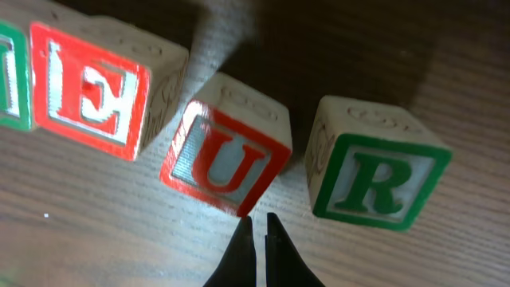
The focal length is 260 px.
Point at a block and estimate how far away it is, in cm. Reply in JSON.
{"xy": [231, 151], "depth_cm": 7.0}
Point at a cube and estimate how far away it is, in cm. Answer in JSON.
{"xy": [110, 68], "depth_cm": 6.3}
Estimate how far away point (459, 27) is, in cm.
7.8
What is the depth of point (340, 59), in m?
0.085
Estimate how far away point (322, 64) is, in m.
0.087
